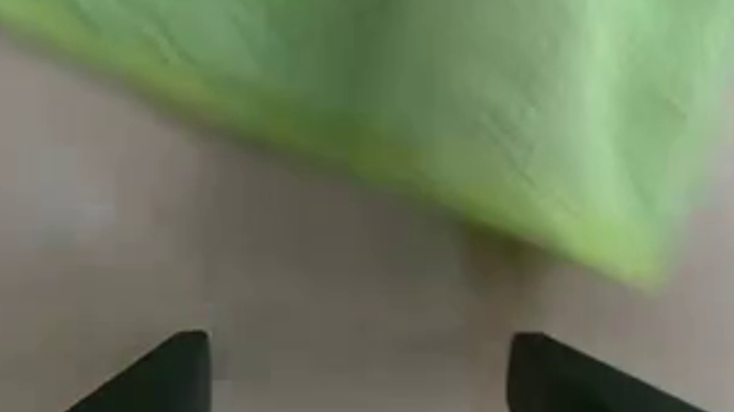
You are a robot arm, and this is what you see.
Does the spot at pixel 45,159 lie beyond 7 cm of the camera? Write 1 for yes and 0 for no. 1
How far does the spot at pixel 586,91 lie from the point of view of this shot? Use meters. about 0.114 m
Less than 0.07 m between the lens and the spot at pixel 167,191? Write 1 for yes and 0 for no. 0
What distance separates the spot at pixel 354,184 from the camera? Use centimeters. about 11.5 cm
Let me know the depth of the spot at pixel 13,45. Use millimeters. about 107 mm
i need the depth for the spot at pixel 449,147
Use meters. about 0.112 m
